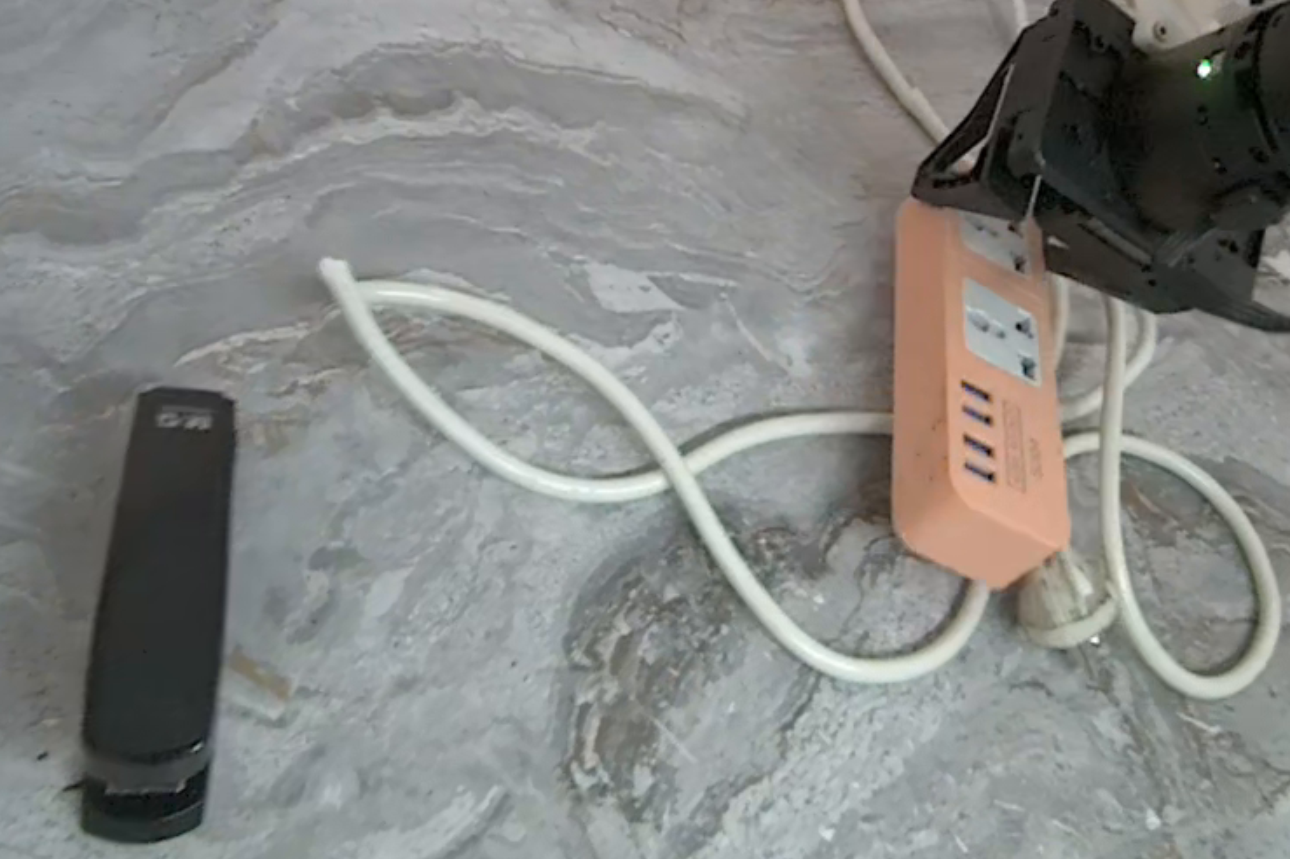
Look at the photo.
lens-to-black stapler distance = 10.9 inches
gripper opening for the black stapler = 1.1 inches
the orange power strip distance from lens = 15.2 inches
